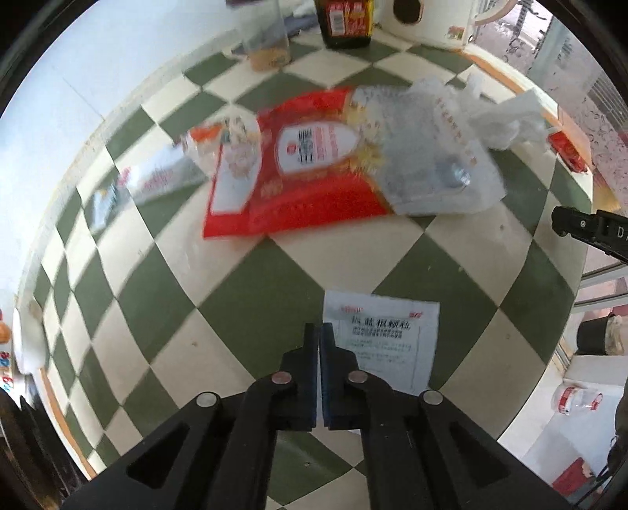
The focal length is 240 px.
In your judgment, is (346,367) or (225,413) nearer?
(225,413)

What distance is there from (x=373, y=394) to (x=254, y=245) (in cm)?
13.9

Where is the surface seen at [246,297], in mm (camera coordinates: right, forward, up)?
(-50, 171, -23)

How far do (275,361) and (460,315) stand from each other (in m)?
0.138

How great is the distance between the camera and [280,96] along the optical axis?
20.7 cm

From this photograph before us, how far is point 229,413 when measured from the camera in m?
0.065

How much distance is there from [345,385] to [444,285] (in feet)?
0.400

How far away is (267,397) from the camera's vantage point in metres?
0.066

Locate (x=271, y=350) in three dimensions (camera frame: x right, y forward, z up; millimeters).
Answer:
(-30, 161, -59)

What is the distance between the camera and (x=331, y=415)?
6.5cm

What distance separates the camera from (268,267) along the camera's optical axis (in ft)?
0.569

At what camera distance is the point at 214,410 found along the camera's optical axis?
0.198ft

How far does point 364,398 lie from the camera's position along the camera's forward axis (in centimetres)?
6.7

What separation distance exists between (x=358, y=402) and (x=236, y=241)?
14.8cm

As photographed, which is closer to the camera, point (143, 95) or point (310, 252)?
point (310, 252)

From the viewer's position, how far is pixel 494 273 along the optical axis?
157 millimetres

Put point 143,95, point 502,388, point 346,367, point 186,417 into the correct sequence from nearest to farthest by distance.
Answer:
point 186,417, point 346,367, point 502,388, point 143,95
